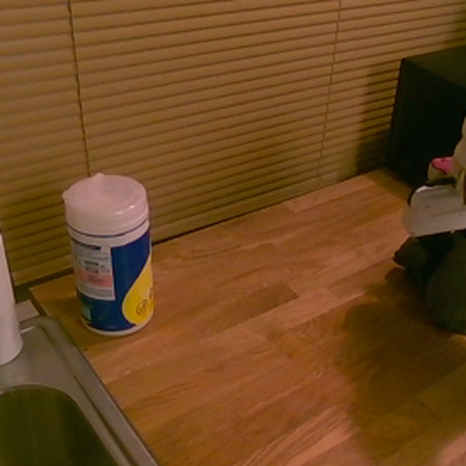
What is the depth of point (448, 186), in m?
0.962
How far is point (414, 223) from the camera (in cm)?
98.6
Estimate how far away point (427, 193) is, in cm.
96.3
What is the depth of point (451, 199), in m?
0.966
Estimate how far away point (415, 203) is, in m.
0.972
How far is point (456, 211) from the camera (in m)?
0.993
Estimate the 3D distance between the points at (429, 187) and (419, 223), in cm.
5.9
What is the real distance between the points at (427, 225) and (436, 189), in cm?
5.9
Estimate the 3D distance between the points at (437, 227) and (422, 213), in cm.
4.7
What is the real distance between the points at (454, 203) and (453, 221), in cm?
4.1
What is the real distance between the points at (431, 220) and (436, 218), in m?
0.008
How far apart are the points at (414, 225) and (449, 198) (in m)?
0.065
